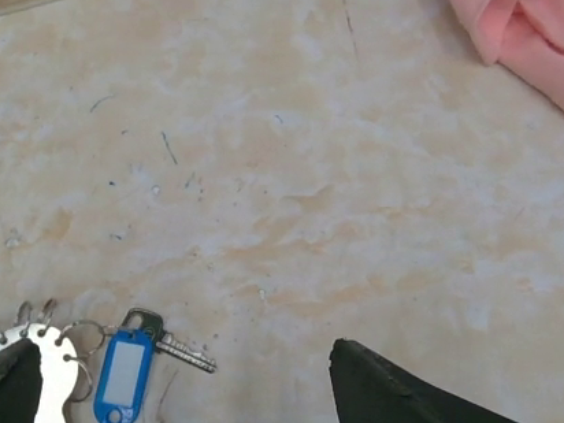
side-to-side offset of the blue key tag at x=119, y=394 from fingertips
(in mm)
36 mm left.
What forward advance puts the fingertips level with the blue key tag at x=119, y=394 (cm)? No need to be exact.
4 cm.
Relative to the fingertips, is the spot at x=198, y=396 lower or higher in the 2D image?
Lower.
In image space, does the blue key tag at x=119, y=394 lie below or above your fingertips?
Below.
